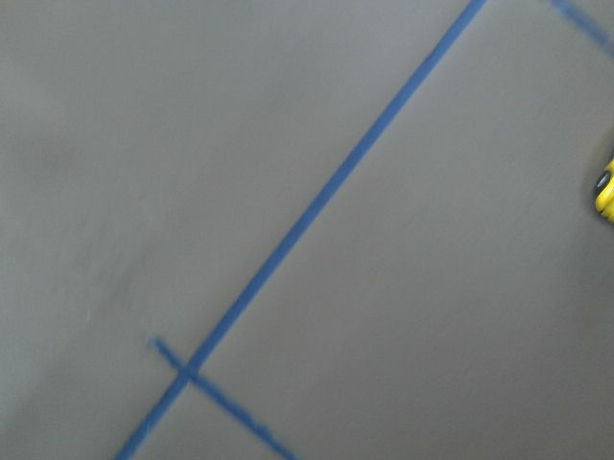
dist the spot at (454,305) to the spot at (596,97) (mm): 206
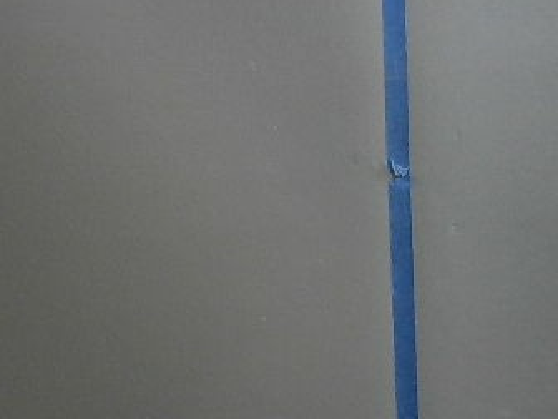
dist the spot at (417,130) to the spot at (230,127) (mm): 82
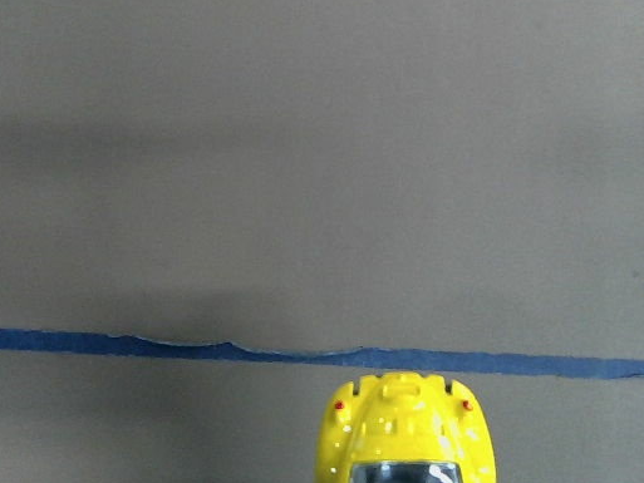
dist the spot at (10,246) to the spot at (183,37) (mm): 133
